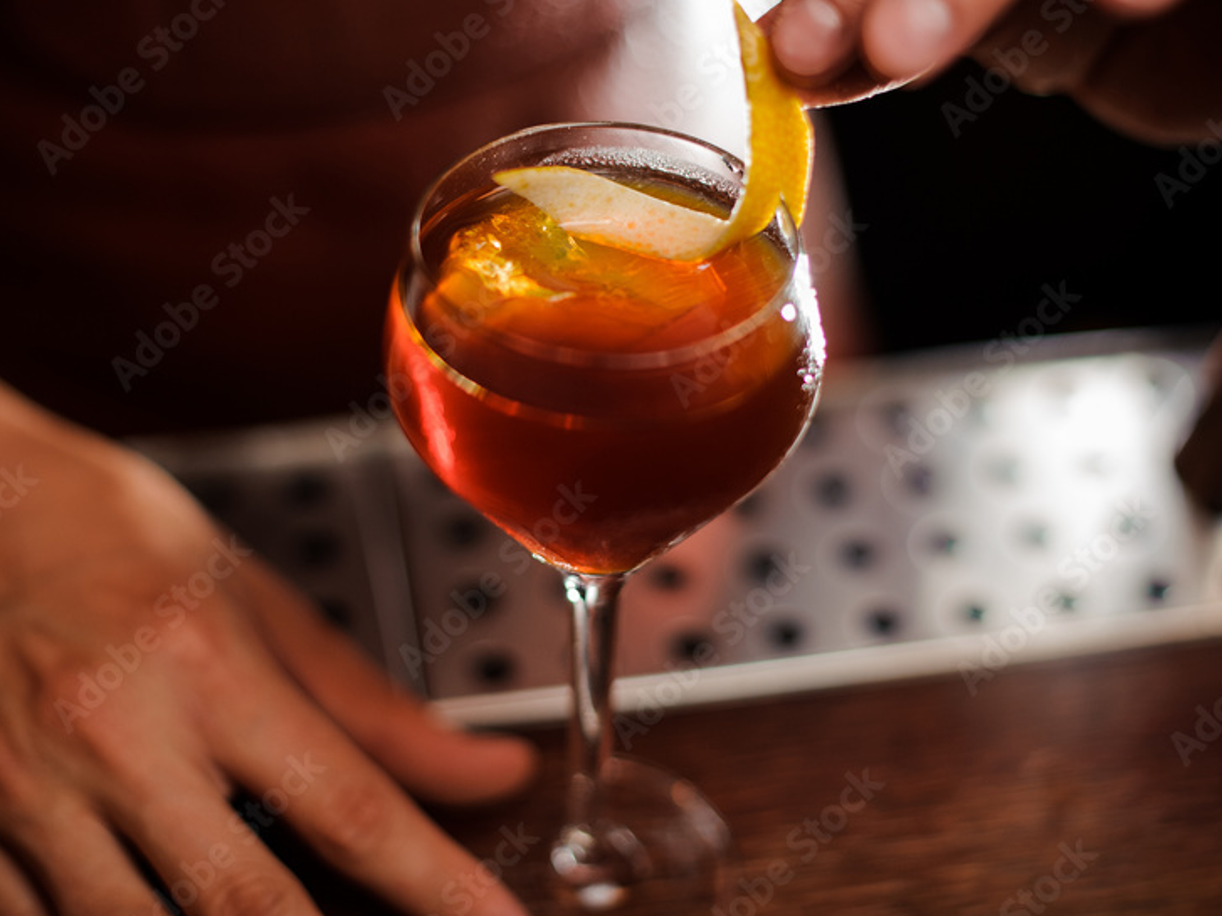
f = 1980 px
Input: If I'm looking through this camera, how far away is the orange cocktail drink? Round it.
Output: 37 centimetres
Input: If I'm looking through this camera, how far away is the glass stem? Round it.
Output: 43 centimetres
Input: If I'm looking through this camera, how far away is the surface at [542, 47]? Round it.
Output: 56 centimetres
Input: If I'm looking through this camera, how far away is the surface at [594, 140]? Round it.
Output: 43 centimetres
